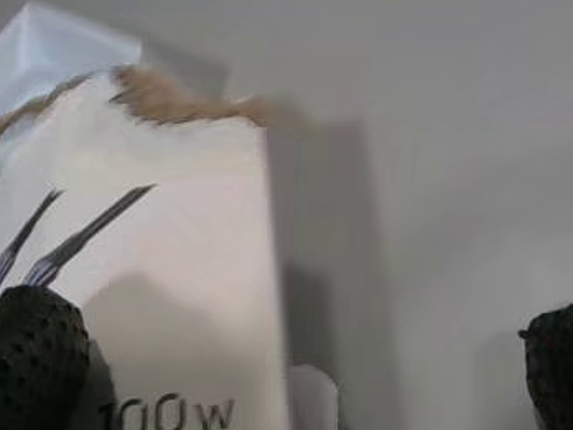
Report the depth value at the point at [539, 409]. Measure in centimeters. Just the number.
10.1

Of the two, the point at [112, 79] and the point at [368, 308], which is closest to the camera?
point at [368, 308]

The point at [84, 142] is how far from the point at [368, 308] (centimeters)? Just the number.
7.2

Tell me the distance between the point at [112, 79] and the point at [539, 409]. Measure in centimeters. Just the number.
11.6

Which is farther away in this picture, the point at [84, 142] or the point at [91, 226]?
point at [84, 142]

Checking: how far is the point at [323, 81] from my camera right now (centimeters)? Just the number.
17.9

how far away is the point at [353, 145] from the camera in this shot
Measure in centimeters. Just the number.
15.9

